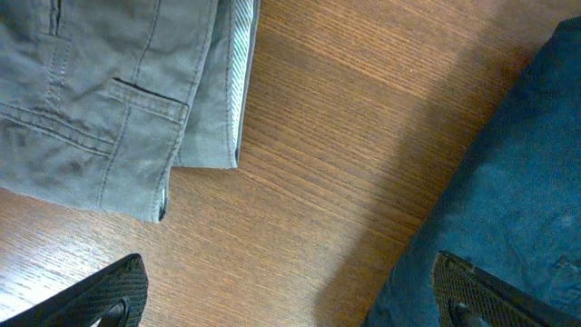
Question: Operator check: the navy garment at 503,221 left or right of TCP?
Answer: Right

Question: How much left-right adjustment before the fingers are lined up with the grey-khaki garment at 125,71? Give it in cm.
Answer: 9.6 centimeters left

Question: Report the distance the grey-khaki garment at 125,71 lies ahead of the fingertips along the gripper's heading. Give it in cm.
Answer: 10.6 centimeters

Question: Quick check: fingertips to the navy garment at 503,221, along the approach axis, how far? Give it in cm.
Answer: 7.2 centimeters

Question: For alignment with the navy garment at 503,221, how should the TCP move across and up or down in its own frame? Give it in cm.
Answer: 12.8 centimeters right / 3.6 centimeters down

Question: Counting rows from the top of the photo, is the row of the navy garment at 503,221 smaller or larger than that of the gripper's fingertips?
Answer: Smaller

